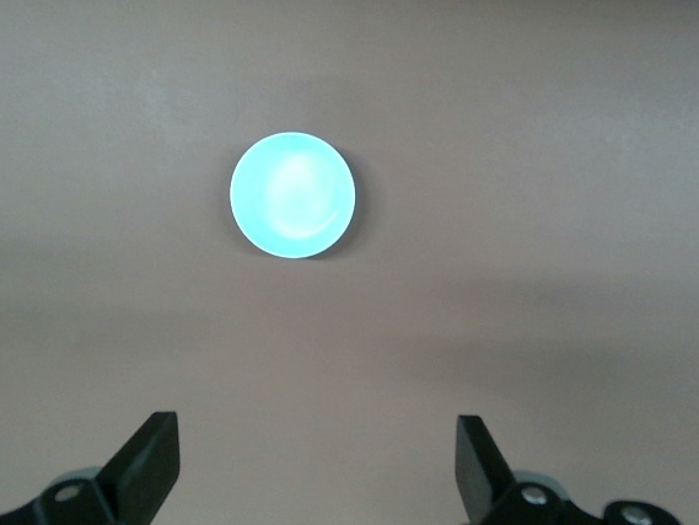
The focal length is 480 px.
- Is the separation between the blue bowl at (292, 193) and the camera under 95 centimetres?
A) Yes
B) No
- A) Yes
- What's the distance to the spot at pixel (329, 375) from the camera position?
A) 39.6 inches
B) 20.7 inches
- B) 20.7 inches
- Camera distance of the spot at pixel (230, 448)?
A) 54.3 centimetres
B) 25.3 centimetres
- A) 54.3 centimetres
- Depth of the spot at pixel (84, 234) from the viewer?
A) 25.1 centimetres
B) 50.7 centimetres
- B) 50.7 centimetres
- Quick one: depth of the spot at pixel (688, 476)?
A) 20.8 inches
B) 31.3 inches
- A) 20.8 inches
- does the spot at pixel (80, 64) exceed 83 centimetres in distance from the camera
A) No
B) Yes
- A) No
